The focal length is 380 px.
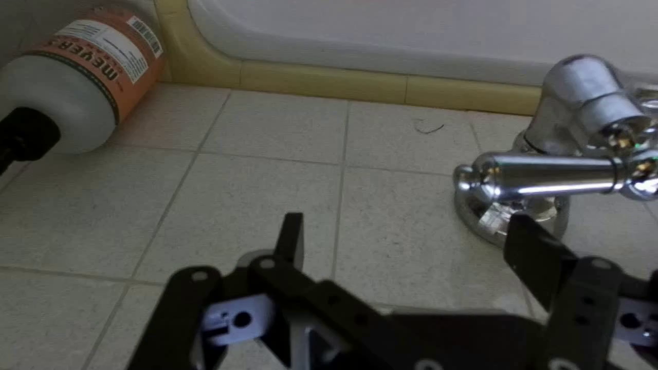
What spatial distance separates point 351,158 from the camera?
11.30 inches

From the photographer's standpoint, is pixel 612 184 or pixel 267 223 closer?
pixel 612 184

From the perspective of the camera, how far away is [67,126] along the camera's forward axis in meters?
0.234

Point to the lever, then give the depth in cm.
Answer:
[553,177], 14.3 cm

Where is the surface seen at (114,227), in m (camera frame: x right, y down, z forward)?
(-0.132, 0.025, 0.229)

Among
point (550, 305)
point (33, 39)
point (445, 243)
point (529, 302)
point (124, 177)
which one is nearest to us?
point (550, 305)

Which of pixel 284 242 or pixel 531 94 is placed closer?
pixel 284 242

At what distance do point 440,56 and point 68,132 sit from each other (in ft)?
0.977

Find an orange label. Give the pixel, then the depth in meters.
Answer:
[110,57], 0.256 meters

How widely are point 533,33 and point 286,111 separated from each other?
9.26 inches

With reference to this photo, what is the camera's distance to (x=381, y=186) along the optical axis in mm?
267

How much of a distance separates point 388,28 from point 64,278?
31.1 centimetres

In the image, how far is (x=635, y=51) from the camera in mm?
343

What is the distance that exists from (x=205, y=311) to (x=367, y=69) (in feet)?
0.975

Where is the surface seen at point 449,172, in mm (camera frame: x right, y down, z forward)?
(88, -10, 282)

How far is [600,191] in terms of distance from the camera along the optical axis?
0.148m

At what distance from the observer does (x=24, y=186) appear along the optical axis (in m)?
0.248

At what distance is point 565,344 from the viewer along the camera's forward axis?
0.245 feet

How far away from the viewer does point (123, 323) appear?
0.187 m
